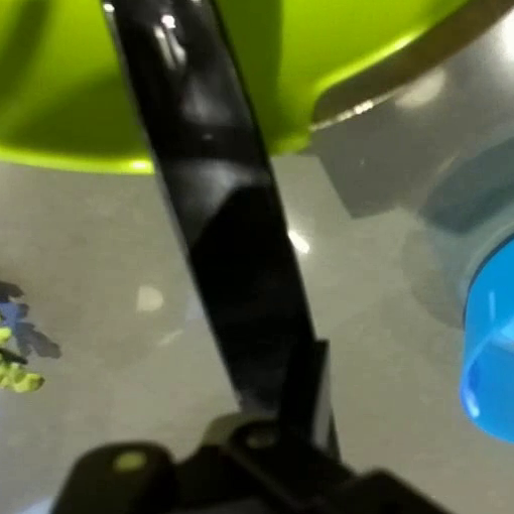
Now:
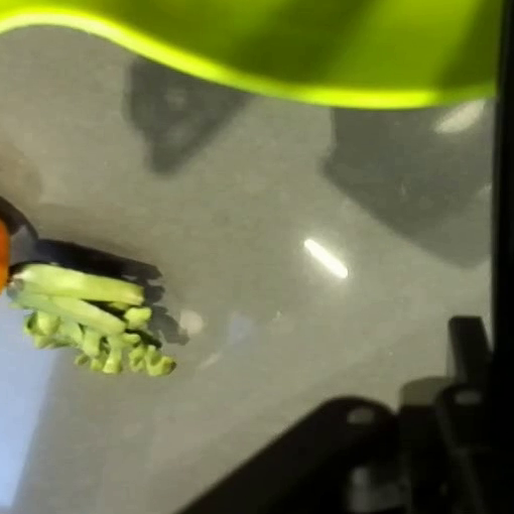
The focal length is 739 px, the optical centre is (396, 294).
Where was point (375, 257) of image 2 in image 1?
hidden
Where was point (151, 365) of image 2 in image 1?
[16, 382]
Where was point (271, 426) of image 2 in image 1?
[160, 433]
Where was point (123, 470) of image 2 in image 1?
[15, 477]
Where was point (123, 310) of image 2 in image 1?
out of view
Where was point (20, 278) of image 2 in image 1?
out of view
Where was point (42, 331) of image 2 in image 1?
out of view
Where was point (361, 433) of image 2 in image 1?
on the gripper
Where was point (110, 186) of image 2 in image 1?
out of view
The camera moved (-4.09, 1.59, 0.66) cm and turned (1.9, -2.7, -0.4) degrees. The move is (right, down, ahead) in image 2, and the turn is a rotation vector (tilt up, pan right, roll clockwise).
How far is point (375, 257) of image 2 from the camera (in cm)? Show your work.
In image 1: hidden, so can't triangulate
Depth ≈ 29.8 cm
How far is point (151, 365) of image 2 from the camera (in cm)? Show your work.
In image 1: (16, 382)
Lens distortion: small
Corrected for the turn = (16, 382) rotated by (-1.9, 2.7, 0.4) degrees = (57, 402)
Shift in x = 57 − 151 = -94 px
Pixels from centre = 57 − 396 = -339 px
Depth = (focal length × move right − pixels from centre × move ahead) / shift = (739 × (-4.09) − (-339) × 0.66) / (-94) = (-3022.51 − (-223.74)) / (-94) = -2798.77 / (-94) = 29.8 cm
